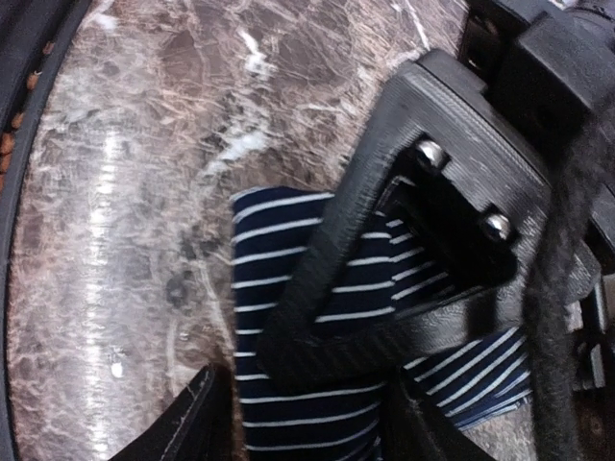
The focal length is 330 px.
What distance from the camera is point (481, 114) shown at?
0.050 m

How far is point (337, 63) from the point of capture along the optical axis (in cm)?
14.4

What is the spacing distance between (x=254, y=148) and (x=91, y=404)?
107mm

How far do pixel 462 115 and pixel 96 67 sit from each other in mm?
133

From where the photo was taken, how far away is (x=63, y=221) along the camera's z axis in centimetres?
9.2

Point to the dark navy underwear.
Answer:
(289, 250)

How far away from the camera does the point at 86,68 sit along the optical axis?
105mm

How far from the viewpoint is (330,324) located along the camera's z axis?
77 mm

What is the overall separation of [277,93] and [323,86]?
2.3cm

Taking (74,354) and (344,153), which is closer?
(74,354)

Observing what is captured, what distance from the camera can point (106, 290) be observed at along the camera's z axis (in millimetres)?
92

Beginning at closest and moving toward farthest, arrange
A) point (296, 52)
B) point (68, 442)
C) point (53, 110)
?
1. point (68, 442)
2. point (53, 110)
3. point (296, 52)

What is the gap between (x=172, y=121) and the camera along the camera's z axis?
0.368 ft

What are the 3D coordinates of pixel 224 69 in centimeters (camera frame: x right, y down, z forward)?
(-3.1, -6.7, 12.4)

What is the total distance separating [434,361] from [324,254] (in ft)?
0.176

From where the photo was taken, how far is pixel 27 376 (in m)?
0.076

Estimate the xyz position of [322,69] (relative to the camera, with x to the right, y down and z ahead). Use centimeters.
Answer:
(1.1, -7.4, 14.0)

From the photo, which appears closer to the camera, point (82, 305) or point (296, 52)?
point (82, 305)
